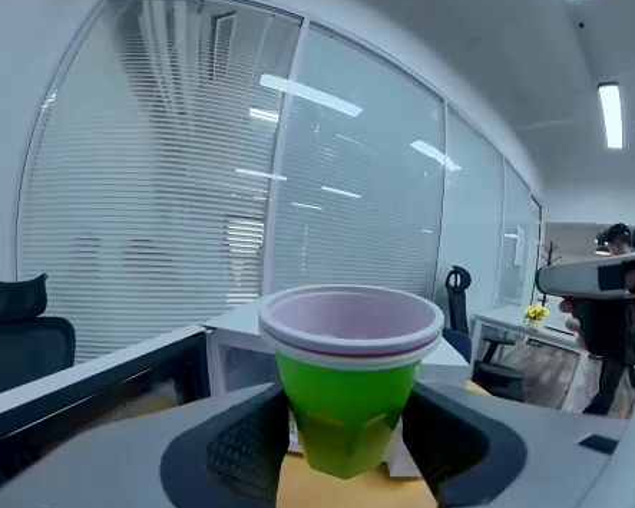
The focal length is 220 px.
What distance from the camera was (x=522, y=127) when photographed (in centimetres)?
207.0

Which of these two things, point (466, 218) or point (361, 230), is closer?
point (361, 230)

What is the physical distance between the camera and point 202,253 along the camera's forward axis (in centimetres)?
80.9

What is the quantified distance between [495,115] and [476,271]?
6.047 ft

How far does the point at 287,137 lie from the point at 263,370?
91.4 cm

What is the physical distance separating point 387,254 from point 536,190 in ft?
11.61

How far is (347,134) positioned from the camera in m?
1.04

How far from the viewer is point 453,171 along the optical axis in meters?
1.43

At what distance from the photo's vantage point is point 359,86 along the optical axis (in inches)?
41.60

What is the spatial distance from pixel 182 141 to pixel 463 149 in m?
1.91

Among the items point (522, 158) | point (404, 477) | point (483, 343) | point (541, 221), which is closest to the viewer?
point (404, 477)

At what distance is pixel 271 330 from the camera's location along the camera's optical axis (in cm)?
6.4

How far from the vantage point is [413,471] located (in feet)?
0.82

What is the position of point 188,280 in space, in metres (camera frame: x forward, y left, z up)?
(0.788, 0.503, -0.094)

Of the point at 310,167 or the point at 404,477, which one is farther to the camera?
the point at 310,167

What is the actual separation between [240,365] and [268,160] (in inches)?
30.93

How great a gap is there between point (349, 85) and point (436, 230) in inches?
41.09

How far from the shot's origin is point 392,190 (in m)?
1.17

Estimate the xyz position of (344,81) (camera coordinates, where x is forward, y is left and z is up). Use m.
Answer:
(1.020, -0.123, 0.940)

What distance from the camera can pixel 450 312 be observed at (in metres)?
1.12

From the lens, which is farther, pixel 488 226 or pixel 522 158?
pixel 522 158

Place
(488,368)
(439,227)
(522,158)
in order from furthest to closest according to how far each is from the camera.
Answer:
(522,158)
(439,227)
(488,368)

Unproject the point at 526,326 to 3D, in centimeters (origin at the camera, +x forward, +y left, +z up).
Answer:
(117.7, -162.4, -53.1)
